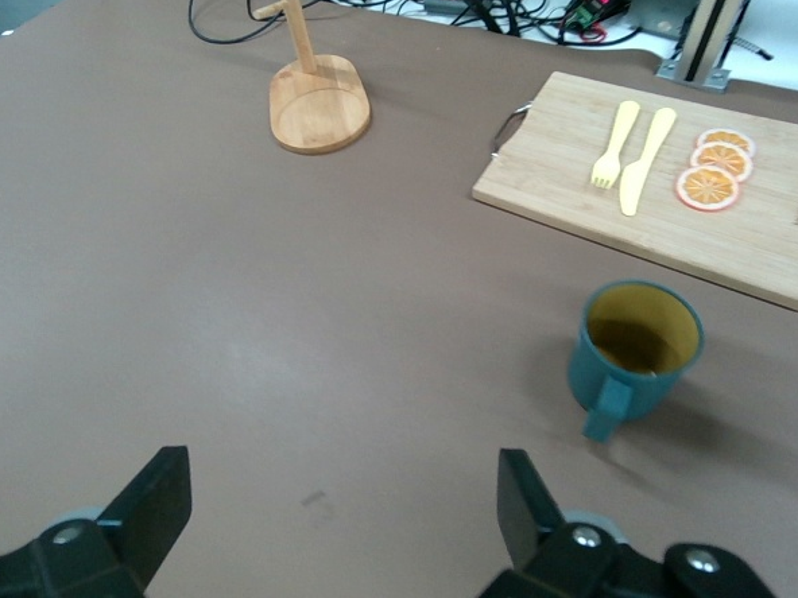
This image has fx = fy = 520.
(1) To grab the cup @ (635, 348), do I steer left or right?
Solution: Confirmed: right.
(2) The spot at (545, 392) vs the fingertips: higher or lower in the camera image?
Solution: In the camera image, the spot at (545, 392) appears higher than the fingertips.
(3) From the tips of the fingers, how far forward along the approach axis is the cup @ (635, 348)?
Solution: Around 0.28 metres forward.
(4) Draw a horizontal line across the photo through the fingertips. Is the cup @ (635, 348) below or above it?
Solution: The cup @ (635, 348) appears above the fingertips in the photo.
